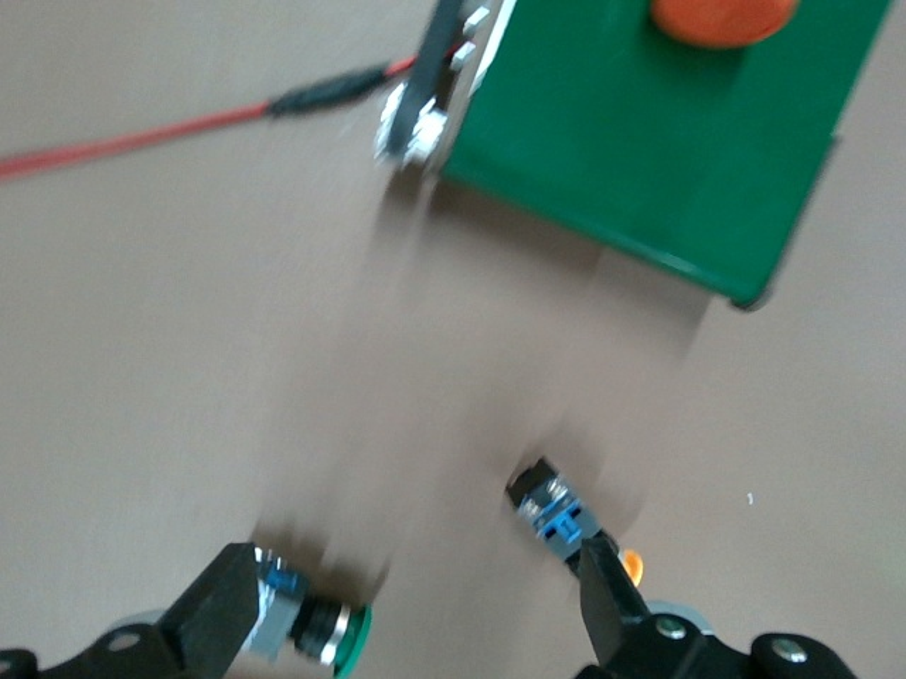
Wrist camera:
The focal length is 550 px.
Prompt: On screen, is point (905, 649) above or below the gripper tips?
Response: Below

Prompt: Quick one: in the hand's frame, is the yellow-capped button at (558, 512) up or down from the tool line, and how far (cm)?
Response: down 3.1

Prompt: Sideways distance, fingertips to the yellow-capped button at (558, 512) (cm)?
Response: right 6.1

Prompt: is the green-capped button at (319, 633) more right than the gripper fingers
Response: No

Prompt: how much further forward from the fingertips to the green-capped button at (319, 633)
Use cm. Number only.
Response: 10.2

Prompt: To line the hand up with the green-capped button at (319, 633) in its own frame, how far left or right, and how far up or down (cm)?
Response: left 6.0, down 9.2

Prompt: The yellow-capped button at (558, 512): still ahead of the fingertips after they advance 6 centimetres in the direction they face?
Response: Yes

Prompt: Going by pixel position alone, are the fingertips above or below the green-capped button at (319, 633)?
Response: Above

